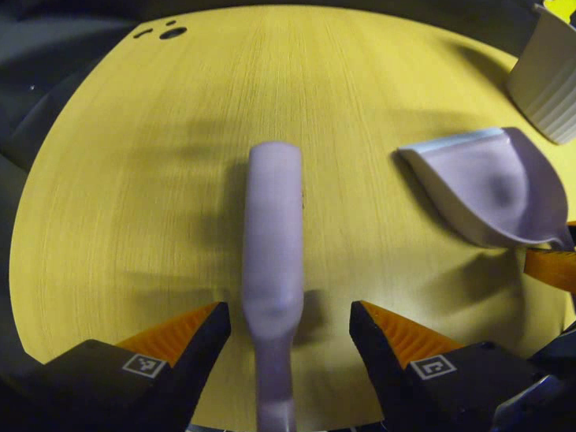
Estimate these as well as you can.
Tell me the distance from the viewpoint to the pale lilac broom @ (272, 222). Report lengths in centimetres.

14.8

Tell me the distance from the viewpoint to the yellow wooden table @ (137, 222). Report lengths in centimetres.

20.5

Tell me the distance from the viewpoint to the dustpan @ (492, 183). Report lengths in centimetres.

21.6

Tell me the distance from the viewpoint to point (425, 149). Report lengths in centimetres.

22.5

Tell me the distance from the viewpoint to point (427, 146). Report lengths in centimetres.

22.8

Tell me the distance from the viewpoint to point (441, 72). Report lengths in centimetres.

28.1

